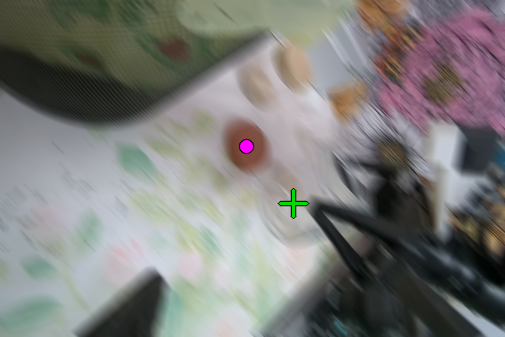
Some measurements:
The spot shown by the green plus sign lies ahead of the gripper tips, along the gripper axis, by 5.6 inches.
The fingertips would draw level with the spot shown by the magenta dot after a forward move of 12.0 inches.
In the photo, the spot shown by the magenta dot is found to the left of the gripper.
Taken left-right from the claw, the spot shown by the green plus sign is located 0.4 inches to the right.
